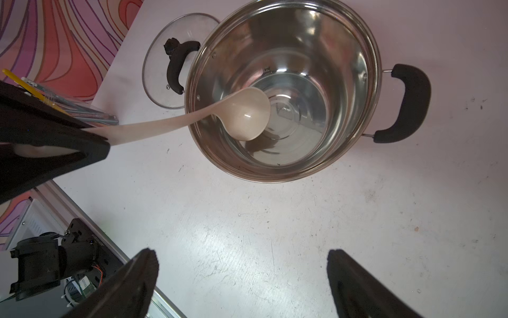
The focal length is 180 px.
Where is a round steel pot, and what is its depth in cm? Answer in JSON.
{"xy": [297, 49], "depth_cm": 31.1}
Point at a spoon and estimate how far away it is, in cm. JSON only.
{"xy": [242, 111], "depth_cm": 30.5}
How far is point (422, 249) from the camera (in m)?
0.257
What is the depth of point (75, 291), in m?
0.401
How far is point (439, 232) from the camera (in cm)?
25.5
